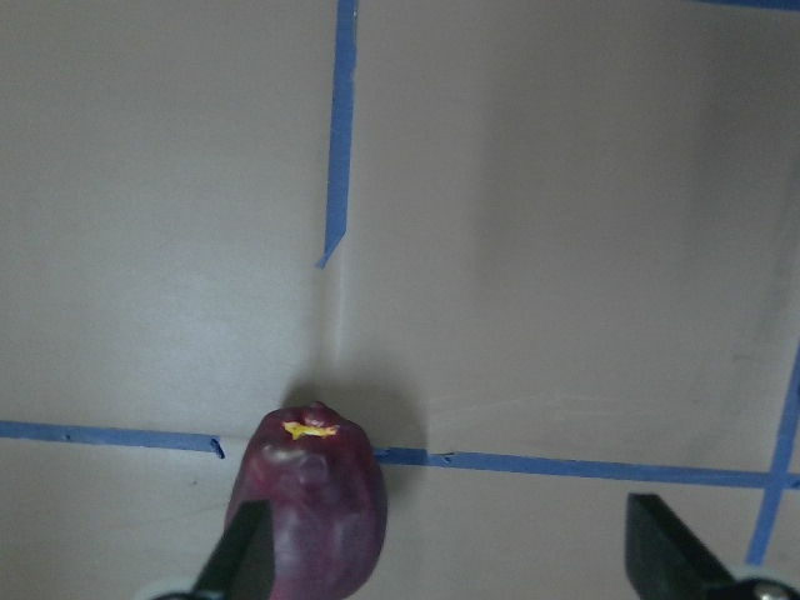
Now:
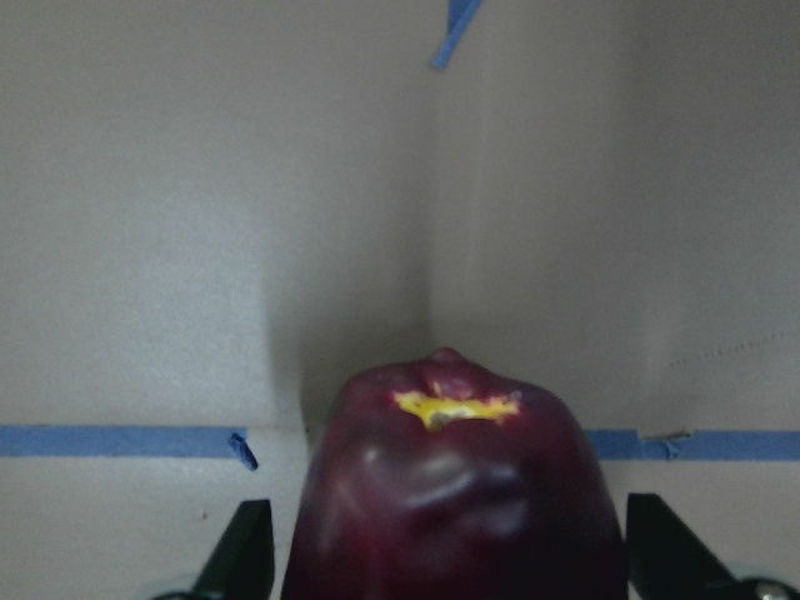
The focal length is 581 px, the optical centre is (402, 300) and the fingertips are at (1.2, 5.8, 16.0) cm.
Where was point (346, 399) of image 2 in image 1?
[262, 424]
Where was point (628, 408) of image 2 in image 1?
[420, 437]
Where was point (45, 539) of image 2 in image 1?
[106, 491]
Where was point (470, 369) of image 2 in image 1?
[327, 412]
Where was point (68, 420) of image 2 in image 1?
[126, 426]
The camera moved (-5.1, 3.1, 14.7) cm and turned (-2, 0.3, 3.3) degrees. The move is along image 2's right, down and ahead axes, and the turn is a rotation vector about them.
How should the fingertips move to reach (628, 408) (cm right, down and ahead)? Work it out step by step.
Match in image 1: (420, 437)
Lens distortion: small
Without the rotation = (420, 437) rotated by (2, -0.3, -3.3) degrees = (424, 415)
Disparity in x = 424 - 628 = -204 px
Pixels from centre = 424 - 402 = 22 px
Depth = (focal length * move right - pixels from centre * move ahead) / disparity = (581 * (-5.1) - 22 * 14.7) / (-204) = (-2963.1 - 323.4) / (-204) = -3286.5 / (-204) = 16.1 cm
Right of the camera = (x - centre x) * depth / focal length = (628 - 402) * 16.1 / 581 = 6.3 cm
Down from the camera = (y - centre y) * depth / focal length = (408 - 300) * 16.1 / 581 = 3.0 cm
From the fingertips = (right, down, depth) - fingertips = (6.3, 3.0, 16.1) - (1.2, 5.8, 16.0) = (5.1, -2.8, 0.1) cm
Between the fingers? no
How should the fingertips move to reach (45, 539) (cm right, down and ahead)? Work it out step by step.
Match in image 1: (106, 491)
Lens distortion: small
Without the rotation = (106, 491) rotated by (2, -0.3, -3.3) degrees = (116, 486)
Disparity in x = 116 - 45 = 71 px
Pixels from centre = 116 - 402 = -286 px
Depth = (focal length * move right - pixels from centre * move ahead) / disparity = (581 * (-5.1) - (-286) * 14.7) / 71 = (-2963.1 - (-4204.2)) / 71 = 1241.1 / 71 = 17.5 cm
Right of the camera = (x - centre x) * depth / focal length = (45 - 402) * 17.5 / 581 = -10.8 cm
Down from the camera = (y - centre y) * depth / focal length = (539 - 300) * 17.5 / 581 = 7.2 cm
From the fingertips = (right, down, depth) - fingertips = (-10.8, 7.2, 17.5) - (1.2, 5.8, 16.0) = (-12.0, 1.4, 1.5) cm
Between the fingers? no
